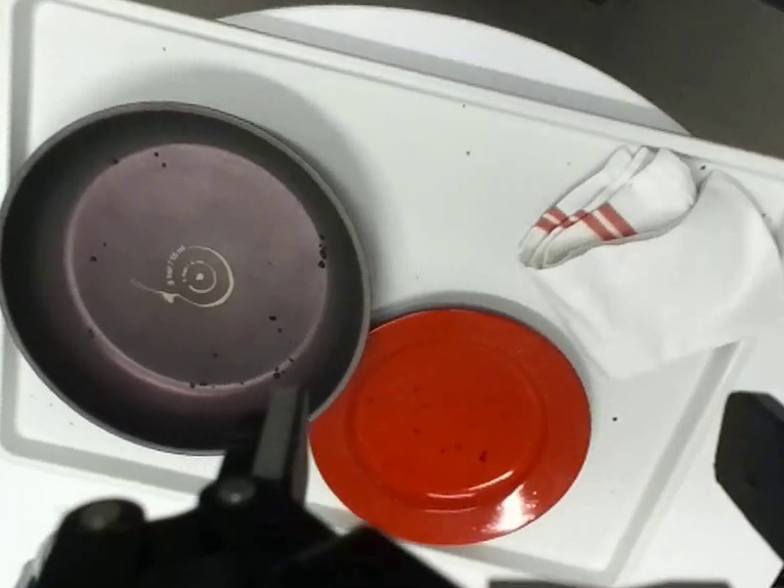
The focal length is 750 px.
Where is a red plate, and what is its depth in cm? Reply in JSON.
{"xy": [452, 432], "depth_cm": 71.1}
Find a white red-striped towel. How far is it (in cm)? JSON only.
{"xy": [652, 258], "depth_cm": 61.2}
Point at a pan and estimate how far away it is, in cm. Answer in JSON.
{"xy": [170, 253], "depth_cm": 65.7}
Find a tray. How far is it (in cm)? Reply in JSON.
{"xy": [447, 156], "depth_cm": 61.1}
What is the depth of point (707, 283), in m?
0.621
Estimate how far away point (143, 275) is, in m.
0.668
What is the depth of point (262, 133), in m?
0.570
